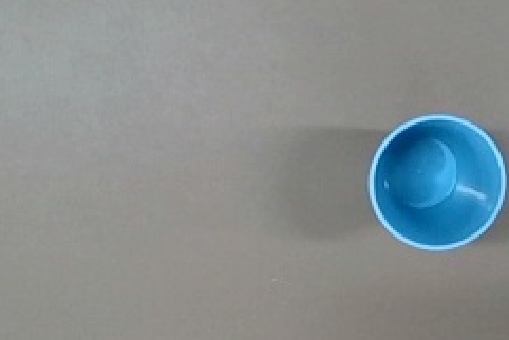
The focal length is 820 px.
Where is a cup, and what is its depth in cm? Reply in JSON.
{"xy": [438, 174], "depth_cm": 60.2}
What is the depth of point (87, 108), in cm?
60.7
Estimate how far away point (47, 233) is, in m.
0.614
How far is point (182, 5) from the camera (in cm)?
60.1
